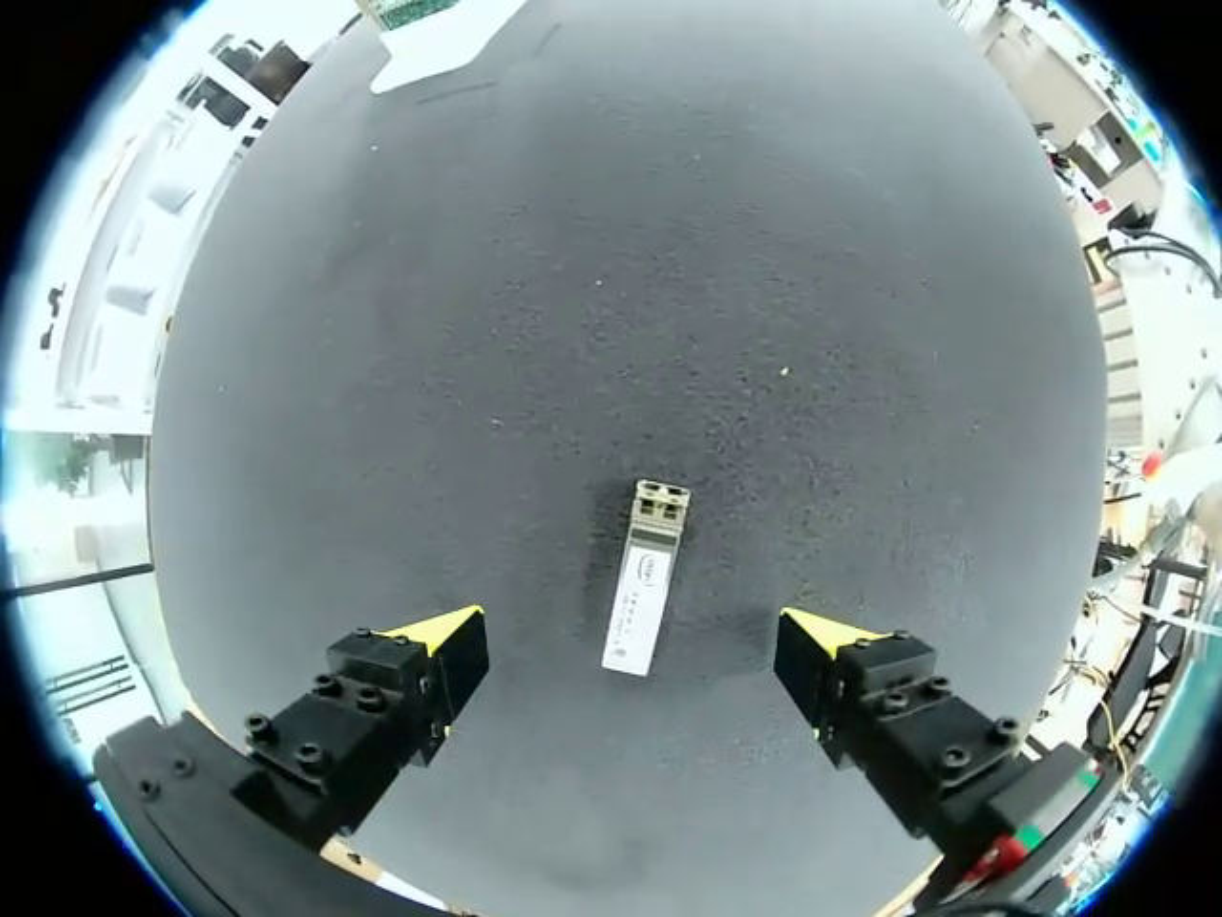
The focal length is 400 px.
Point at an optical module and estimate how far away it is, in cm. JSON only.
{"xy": [648, 579], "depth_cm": 10.5}
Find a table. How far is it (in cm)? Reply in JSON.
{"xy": [764, 230], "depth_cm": 11.0}
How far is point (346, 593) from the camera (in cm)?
12.4
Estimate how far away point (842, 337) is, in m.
0.11
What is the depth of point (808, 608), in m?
0.11
